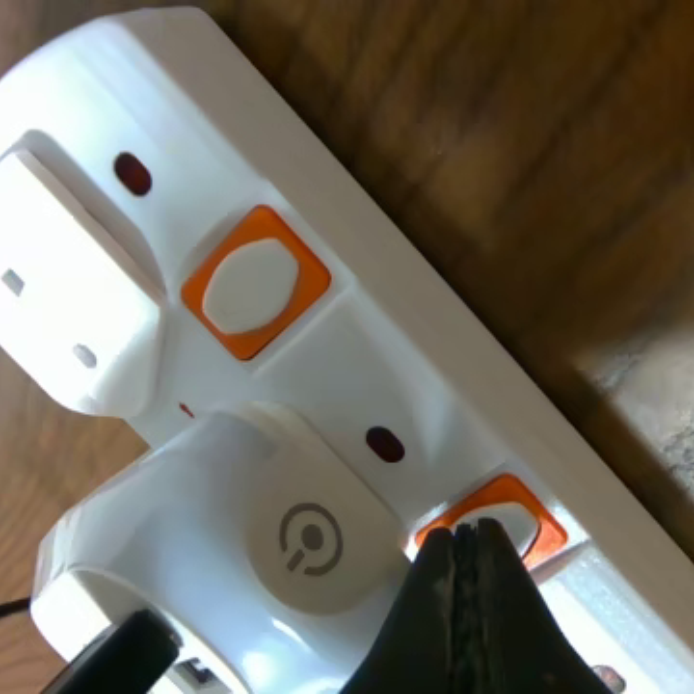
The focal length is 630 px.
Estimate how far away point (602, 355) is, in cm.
10.1
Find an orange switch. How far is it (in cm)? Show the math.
Position in the image: (261, 278)
Edge pixels: (219, 247), (290, 322)
Apparent size = sqrt((290 - 219)**2 + (322 - 247)**2) = 103 px
True size ~ 1.5 cm
Distance from the camera = focal length * true size / apparent size = 630 * 1.5 / 103 = 9.2 cm
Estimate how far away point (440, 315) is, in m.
0.100
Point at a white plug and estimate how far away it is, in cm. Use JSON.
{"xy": [60, 295], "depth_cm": 10.5}
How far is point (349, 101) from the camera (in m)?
0.098
